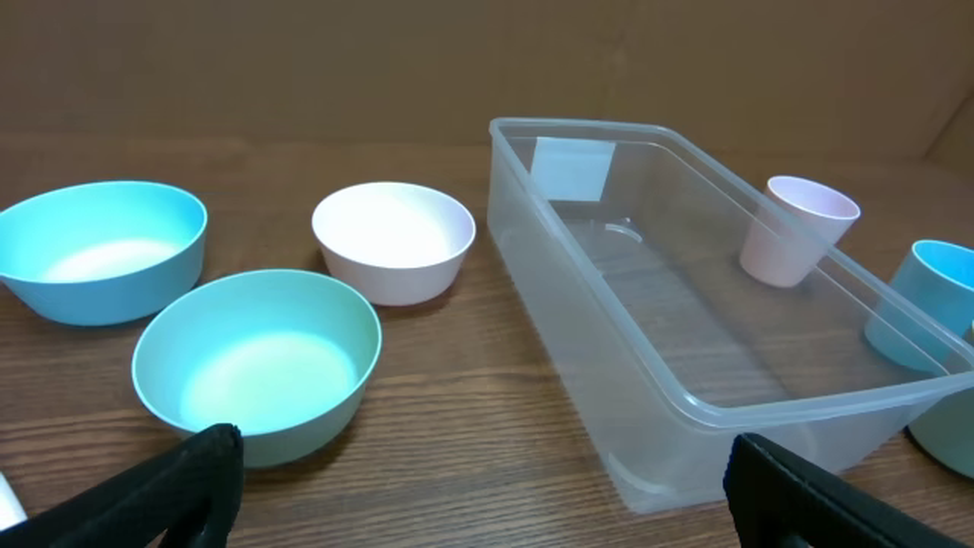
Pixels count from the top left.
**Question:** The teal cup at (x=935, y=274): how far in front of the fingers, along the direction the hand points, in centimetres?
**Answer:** 24.5 centimetres

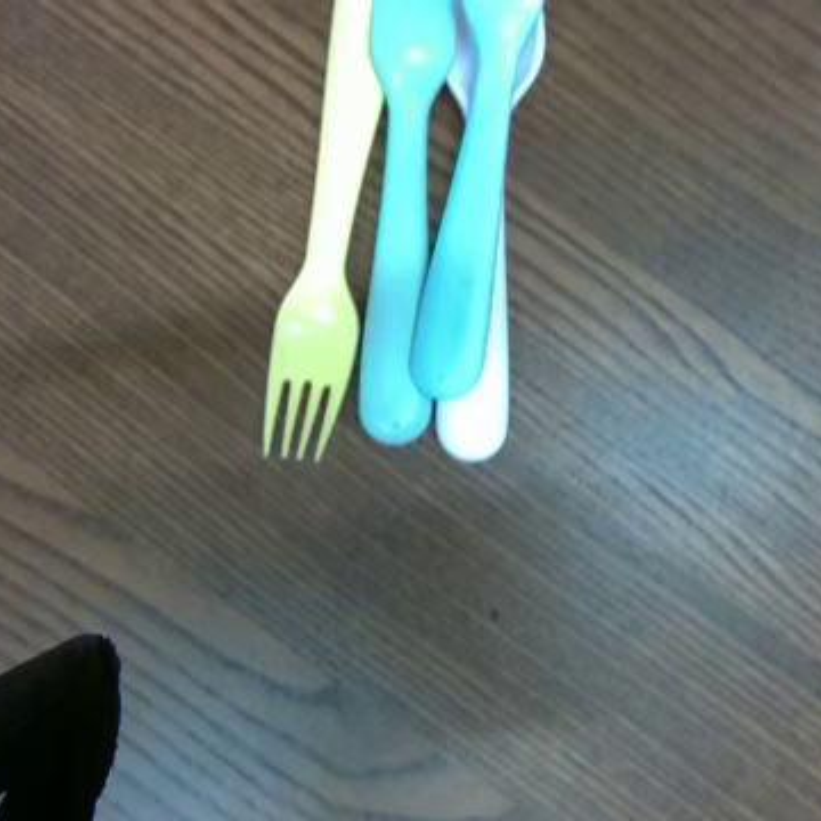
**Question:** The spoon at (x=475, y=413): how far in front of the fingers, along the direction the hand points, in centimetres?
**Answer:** 13.1 centimetres

